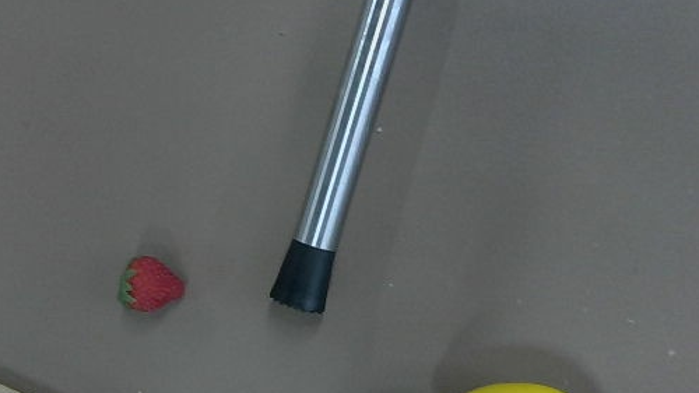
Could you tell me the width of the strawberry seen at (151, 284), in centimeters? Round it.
Something like 3 cm.
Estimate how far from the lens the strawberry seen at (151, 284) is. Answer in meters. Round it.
Roughly 0.37 m.
